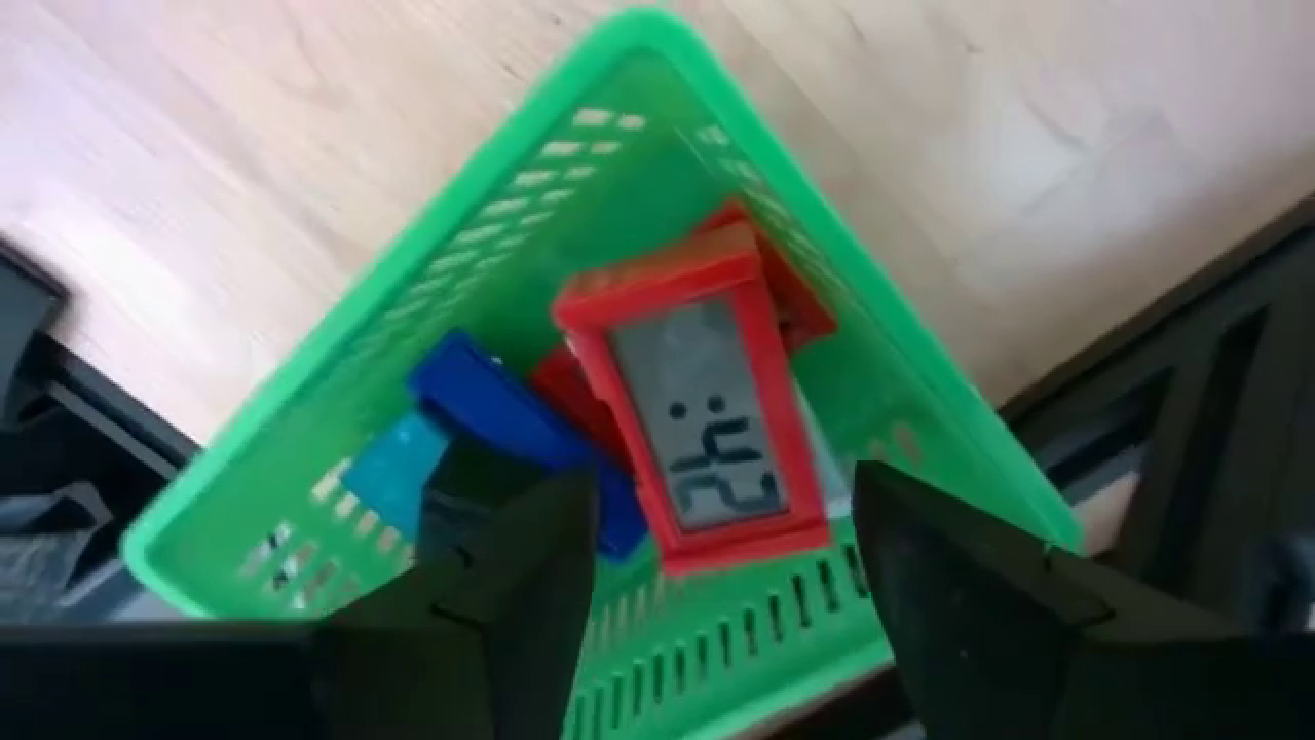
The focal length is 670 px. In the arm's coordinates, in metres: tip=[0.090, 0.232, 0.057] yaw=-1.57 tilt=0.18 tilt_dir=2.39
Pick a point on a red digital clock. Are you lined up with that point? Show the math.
Red digital clock: at (699, 420)
Where the gripper would land: (733, 411)
Gap right in the image ≈ -0.006 m
Gap up in the image ≈ -0.003 m
Image right, in the arm's axes = (cos(yaw), sin(yaw)) = (cos(-1.57), sin(-1.57)) = (0.001, -1.000)
Image up, in the arm's axes = (-sin(yaw), cos(yaw)) = (1.000, 0.001)
Move = gap right × image right + gap up × image up = -0.006 × (0.001, -1.000) + (-0.003) × (1.000, 0.001) = (-0.003, 0.006) m
Goal = tip + move = (0.090, 0.232) + (-0.003, 0.006) = (0.087, 0.238) m
Length of the move = √((-0.003)² + 0.006²) = 0.007 m
Lined up (within 0.02 m)? 0.007 < 0.02, so yes
